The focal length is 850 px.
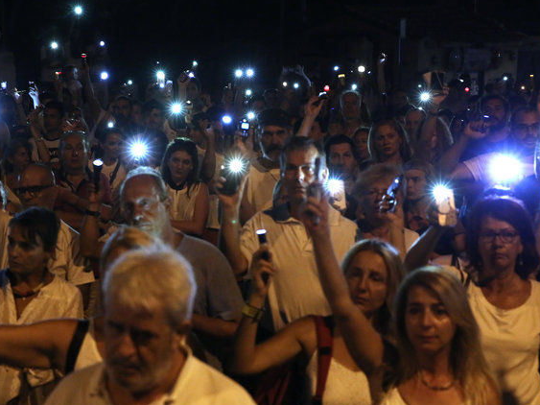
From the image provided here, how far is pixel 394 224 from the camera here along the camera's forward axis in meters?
4.30

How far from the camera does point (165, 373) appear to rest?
7.58 ft

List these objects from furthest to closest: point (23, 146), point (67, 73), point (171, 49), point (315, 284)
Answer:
point (171, 49) > point (67, 73) > point (23, 146) > point (315, 284)

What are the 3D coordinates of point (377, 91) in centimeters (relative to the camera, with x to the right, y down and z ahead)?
(177, -182, 1399)

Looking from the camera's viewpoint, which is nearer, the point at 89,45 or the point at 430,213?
the point at 430,213

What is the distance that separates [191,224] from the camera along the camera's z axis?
535 cm

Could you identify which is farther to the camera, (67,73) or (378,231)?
(67,73)

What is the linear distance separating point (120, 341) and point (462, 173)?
13.9 ft

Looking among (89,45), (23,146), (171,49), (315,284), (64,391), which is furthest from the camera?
(171,49)

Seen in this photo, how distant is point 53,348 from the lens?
3.01 metres

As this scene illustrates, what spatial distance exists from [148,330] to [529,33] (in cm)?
2908

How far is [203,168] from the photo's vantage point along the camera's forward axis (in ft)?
21.6

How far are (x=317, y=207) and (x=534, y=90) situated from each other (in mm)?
10568

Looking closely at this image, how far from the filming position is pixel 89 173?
5631 millimetres

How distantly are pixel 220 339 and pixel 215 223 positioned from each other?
7.38 feet

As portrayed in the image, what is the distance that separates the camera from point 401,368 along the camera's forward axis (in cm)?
300

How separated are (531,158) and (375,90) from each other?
29.2 ft

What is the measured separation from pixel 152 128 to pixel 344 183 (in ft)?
8.68

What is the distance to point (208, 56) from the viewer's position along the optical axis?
22.8m

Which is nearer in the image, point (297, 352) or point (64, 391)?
point (64, 391)

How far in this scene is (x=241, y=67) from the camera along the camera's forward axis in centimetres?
2266

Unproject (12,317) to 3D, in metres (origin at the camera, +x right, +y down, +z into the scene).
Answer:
(-1.11, 0.49, 3.62)

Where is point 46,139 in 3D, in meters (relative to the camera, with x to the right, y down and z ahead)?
(-2.14, -0.60, 8.08)
